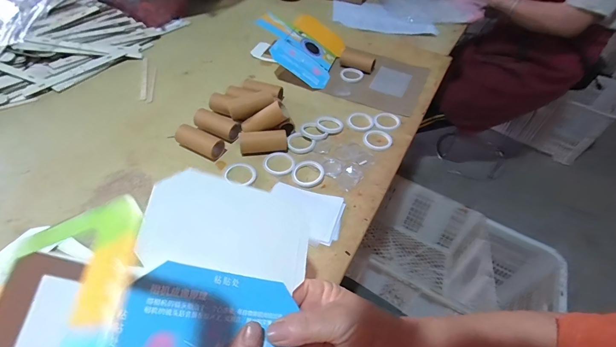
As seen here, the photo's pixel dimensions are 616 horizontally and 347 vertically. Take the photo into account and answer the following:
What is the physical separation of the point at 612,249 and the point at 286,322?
1932 millimetres

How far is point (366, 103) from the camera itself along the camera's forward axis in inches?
24.34

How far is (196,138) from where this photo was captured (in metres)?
0.493

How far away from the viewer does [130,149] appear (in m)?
0.494

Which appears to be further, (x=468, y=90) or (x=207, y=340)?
(x=468, y=90)

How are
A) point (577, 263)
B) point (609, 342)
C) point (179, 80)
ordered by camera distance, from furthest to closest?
point (577, 263), point (179, 80), point (609, 342)

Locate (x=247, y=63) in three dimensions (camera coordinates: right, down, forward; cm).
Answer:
(-13.2, -24.1, 69.5)

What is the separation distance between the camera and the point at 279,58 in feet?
2.018

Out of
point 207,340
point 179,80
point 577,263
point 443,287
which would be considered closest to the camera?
point 207,340

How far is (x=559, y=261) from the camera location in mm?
911

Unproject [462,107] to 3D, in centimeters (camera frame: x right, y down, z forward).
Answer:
(61.3, -26.3, 125.6)

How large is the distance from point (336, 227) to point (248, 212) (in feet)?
0.591

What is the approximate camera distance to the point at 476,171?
1642 millimetres

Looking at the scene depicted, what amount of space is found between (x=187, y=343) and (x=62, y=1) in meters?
0.843

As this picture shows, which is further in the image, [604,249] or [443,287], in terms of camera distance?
[604,249]

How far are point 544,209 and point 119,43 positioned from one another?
6.188ft

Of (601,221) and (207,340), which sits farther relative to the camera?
(601,221)

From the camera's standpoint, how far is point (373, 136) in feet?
1.785

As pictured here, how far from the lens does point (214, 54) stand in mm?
701

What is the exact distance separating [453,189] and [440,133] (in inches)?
12.81

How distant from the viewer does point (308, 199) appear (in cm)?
43.8

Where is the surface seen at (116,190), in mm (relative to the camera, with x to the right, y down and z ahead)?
(-266, 23, 441)

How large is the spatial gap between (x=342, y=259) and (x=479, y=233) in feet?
2.576
